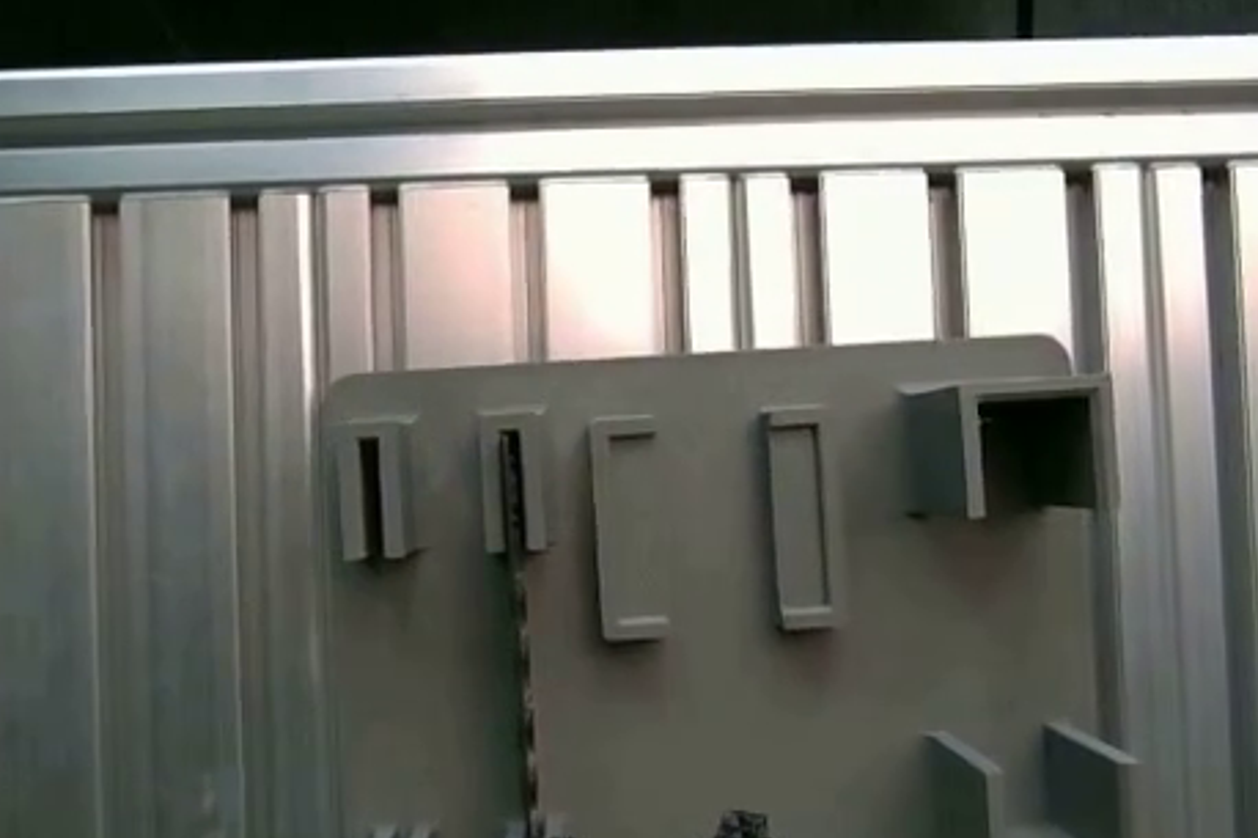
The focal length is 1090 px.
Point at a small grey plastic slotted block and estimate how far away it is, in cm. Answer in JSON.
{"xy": [1001, 443], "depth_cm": 30.2}
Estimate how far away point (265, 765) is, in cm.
30.2
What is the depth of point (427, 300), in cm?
30.7
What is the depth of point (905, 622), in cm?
30.0
